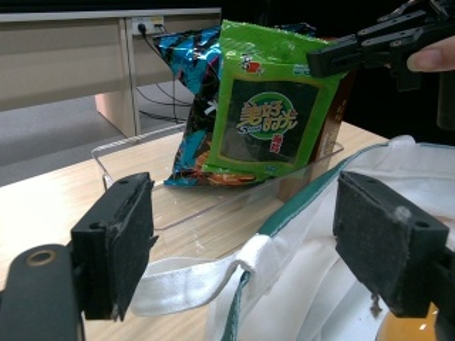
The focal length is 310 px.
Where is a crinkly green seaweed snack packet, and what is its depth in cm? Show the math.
Pixel: (276, 100)
Edge pixels: (219, 95), (325, 117)
Apparent size = sqrt((325 - 219)^2 + (117 - 95)^2) = 108 px
Real size ≈ 10.6 cm
Distance from the camera = focal length * real size / apparent size = 310 * 10.6 / 108 = 30.4 cm
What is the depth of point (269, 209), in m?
0.385
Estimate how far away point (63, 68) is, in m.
1.356
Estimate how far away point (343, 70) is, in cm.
25.9
